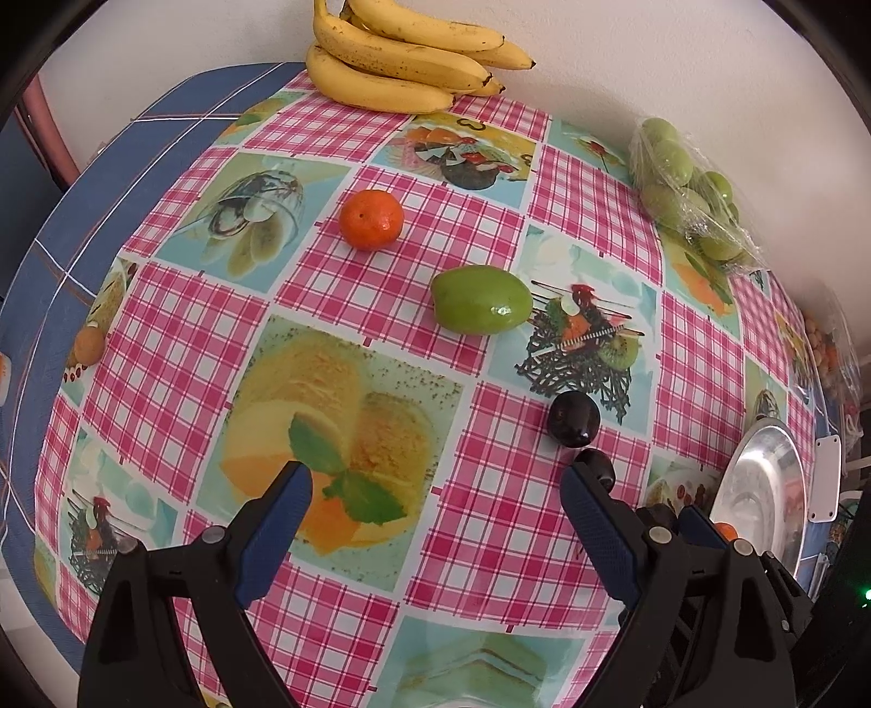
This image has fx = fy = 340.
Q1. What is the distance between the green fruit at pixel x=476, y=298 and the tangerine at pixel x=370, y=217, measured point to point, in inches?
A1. Just about 2.9 in.

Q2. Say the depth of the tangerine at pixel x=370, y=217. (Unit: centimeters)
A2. Roughly 16.5 cm from the viewpoint.

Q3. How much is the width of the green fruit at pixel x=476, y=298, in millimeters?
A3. Just about 35 mm.

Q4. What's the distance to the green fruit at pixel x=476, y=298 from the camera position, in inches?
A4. I'd say 6.1 in.

